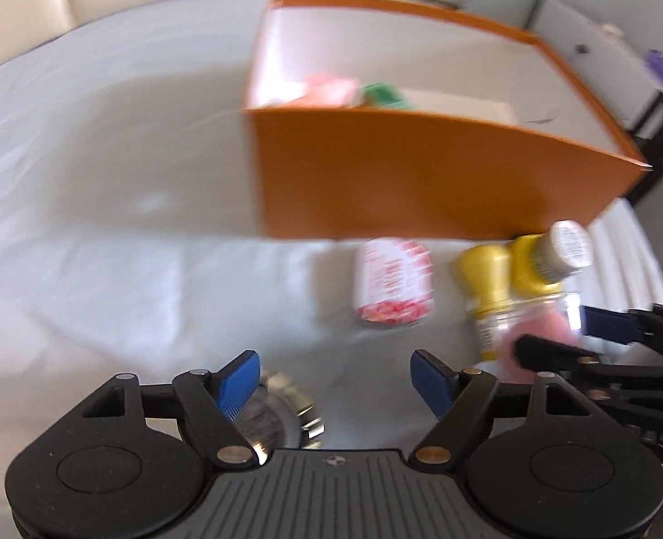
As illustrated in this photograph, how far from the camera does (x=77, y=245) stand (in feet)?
0.729

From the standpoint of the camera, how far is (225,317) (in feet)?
0.694

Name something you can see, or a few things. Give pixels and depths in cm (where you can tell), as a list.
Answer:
- mint tin (392, 285): 21.2 cm
- metal watch (283, 410)

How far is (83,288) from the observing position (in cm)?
20.7

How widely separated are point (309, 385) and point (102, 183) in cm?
25.5

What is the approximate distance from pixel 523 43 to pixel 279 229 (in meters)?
0.343

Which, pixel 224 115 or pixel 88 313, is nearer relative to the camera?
pixel 88 313

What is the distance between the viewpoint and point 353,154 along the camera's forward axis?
0.167 meters

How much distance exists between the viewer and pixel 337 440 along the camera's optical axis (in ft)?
0.606

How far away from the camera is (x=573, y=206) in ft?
0.694

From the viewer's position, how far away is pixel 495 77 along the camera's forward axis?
0.321 meters

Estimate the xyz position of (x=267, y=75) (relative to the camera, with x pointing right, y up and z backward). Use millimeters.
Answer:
(-54, 161, -244)

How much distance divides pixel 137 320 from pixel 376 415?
16.9 cm

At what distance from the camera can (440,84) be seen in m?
0.340

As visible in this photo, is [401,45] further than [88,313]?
Yes

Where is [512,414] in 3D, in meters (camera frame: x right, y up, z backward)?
(0.054, -0.043, -0.083)

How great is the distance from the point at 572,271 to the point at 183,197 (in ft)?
0.989

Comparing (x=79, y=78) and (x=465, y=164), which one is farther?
(x=79, y=78)
